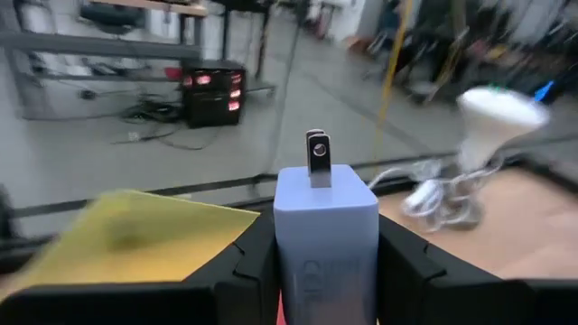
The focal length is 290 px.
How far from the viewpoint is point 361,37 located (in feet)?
17.778

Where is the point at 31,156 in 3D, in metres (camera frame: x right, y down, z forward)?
(-1.523, -0.052, 1.692)

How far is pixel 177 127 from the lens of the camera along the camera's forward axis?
7.489 ft

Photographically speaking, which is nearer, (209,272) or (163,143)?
(209,272)

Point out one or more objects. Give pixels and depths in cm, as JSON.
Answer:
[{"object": "pale blue plug block", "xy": [326, 225], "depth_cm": 7.5}]

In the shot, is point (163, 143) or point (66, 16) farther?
point (66, 16)

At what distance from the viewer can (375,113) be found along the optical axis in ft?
10.946

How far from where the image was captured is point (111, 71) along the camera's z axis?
2429mm

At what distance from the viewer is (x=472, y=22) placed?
12.535ft

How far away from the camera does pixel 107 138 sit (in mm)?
1982

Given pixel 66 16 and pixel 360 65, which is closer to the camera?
pixel 66 16

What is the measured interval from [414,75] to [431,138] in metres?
1.743

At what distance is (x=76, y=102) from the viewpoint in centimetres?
234.1

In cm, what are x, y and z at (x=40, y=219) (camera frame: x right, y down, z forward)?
(-115.7, 25.0, 133.2)

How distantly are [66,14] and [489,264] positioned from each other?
369.5 cm

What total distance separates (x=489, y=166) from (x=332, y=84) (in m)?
3.784

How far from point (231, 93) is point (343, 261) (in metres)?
2.369

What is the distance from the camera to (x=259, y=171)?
6.426 ft
